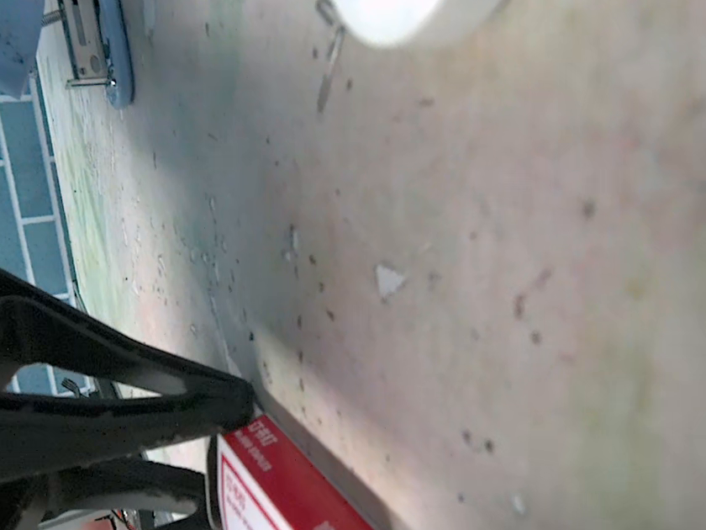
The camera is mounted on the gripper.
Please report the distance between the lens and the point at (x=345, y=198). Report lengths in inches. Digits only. 3.4
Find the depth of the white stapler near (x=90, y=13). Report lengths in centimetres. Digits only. 19.4
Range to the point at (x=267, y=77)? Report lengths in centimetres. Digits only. 10.3
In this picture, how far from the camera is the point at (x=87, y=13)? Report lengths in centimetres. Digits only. 19.4
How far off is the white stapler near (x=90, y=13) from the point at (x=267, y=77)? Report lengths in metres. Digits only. 0.125
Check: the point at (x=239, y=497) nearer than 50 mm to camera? Nope.
